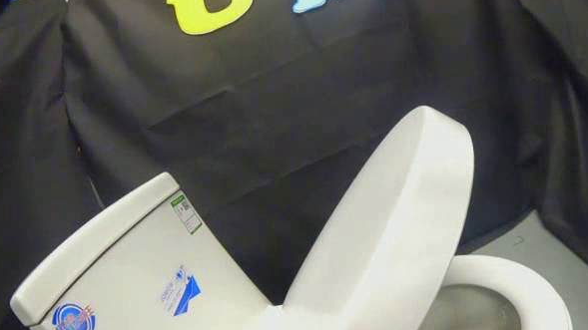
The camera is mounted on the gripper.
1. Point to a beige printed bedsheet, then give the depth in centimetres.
Can't see any beige printed bedsheet.
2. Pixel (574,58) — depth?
About 67.5 cm.
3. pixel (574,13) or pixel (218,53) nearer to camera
Pixel (574,13).
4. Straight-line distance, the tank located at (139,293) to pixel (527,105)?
About 123.1 cm.
